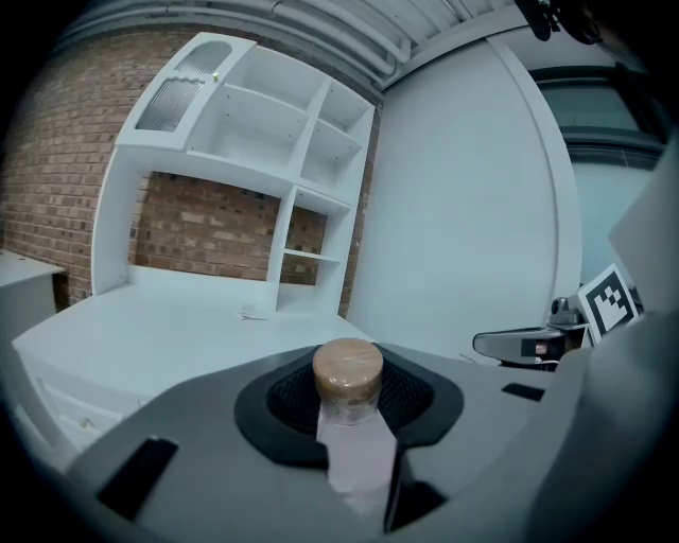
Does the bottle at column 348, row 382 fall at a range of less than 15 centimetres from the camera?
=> yes
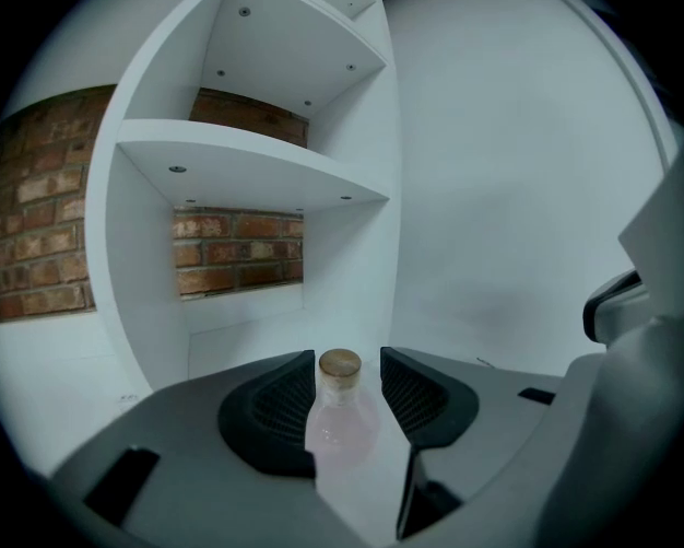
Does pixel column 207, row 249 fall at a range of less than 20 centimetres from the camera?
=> no
